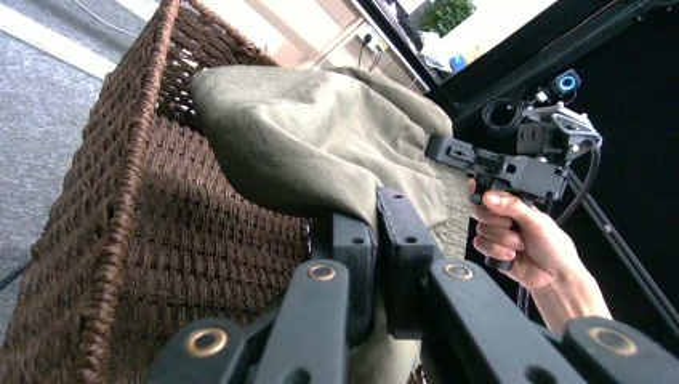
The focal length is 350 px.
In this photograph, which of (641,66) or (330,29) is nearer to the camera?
(641,66)

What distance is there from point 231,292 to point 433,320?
27.5 centimetres

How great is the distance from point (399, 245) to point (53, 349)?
5.97 inches

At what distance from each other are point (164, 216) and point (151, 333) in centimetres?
9.8

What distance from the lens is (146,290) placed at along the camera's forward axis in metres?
0.257

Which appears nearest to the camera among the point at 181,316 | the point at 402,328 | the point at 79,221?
the point at 402,328

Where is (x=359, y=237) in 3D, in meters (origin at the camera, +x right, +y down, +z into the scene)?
(0.005, 0.011, 0.084)

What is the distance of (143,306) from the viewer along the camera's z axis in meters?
0.249

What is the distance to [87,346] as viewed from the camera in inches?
4.73

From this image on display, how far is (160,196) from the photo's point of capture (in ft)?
1.008

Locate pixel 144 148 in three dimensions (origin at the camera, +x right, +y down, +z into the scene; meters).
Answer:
(-0.102, -0.023, 0.181)

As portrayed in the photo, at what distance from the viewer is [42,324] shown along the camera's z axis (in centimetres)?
16.2

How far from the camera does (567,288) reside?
1.029 ft

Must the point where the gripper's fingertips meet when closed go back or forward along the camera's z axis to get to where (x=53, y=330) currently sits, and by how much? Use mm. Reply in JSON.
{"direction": "forward", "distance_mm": 35}

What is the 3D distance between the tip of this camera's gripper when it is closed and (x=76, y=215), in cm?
17.8

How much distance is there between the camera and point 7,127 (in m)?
0.880

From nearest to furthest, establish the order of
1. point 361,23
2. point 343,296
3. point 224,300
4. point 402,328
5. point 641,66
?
1. point 343,296
2. point 402,328
3. point 224,300
4. point 641,66
5. point 361,23

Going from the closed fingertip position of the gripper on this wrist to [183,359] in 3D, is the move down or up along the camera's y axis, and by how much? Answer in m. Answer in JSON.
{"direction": "down", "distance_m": 0.017}

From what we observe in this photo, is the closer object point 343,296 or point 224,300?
point 343,296

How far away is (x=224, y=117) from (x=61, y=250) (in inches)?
5.79

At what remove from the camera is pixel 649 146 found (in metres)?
1.181

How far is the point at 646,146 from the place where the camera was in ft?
3.898

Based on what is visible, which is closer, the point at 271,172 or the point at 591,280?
the point at 271,172

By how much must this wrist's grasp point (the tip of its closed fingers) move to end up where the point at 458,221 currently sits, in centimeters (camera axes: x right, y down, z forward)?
(9.5, 1.8, 19.2)

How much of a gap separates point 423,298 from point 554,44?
5.438ft

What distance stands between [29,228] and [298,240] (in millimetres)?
789

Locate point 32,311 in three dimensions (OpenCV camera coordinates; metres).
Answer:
(-0.160, 0.062, 0.180)
